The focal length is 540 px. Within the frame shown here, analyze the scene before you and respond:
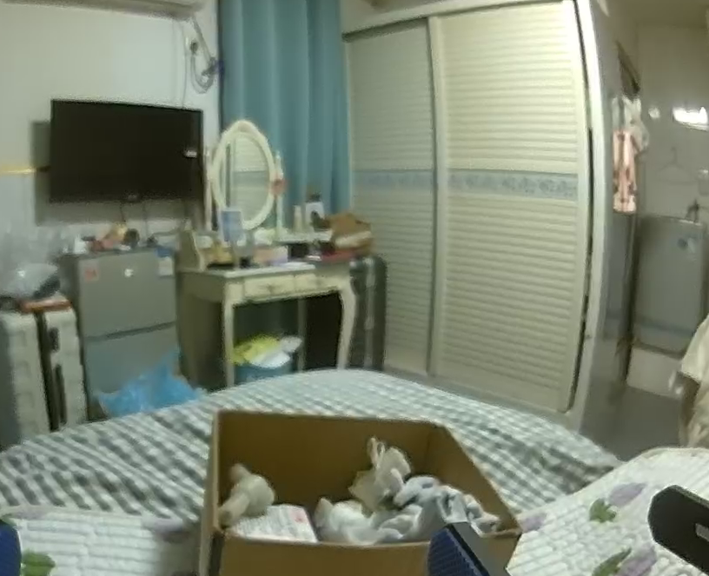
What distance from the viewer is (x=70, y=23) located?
1868mm

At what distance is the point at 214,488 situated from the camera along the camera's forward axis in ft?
1.054

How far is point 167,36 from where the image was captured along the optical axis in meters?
2.231

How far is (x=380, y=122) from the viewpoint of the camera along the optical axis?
115.43 inches

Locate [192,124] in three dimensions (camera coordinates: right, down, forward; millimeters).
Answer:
(-693, -761, 2292)

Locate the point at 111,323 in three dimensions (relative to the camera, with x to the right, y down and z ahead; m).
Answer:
(-0.845, 0.112, 1.743)

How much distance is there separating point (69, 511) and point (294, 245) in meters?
2.172

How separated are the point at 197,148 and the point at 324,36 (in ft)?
3.699

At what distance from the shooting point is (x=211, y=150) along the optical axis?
7.903ft

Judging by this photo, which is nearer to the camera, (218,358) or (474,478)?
(474,478)

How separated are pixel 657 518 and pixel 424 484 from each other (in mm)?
336

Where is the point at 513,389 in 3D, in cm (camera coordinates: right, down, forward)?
(79.3, 46.0, 251.9)

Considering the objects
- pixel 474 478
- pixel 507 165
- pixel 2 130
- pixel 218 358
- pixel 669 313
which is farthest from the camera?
pixel 669 313

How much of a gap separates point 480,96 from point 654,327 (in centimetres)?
177.2

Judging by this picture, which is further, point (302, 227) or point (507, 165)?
point (302, 227)

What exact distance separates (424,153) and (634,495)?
8.069ft

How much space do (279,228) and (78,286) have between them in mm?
1171

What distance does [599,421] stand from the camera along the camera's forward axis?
249.1 cm

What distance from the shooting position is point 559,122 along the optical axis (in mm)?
2248

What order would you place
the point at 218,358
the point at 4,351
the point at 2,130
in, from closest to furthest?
the point at 4,351
the point at 2,130
the point at 218,358

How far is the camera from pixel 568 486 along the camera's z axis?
0.573m

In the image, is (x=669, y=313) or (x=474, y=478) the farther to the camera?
(x=669, y=313)

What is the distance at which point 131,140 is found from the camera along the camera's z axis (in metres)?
2.072
